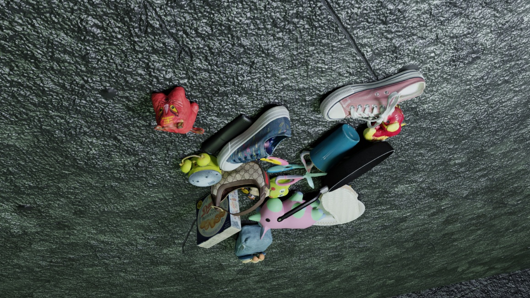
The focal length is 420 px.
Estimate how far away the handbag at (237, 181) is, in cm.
109.0
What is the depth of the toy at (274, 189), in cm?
122.0
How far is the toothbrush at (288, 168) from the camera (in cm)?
116.4
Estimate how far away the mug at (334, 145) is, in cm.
107.6
